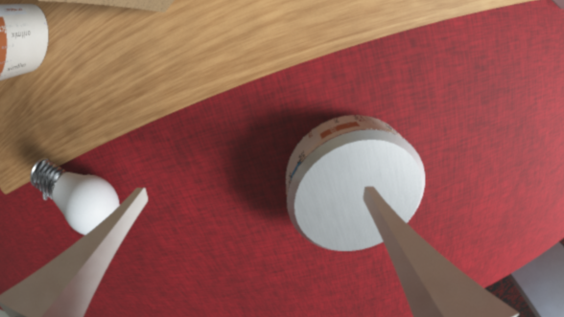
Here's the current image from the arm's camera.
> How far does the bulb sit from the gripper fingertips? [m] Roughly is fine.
Distance is 0.13 m.
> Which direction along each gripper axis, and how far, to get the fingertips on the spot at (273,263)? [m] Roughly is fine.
Shift 0.01 m to the right, 0.11 m down and 0.06 m forward.
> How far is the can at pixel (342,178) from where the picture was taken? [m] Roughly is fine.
Its depth is about 0.14 m.
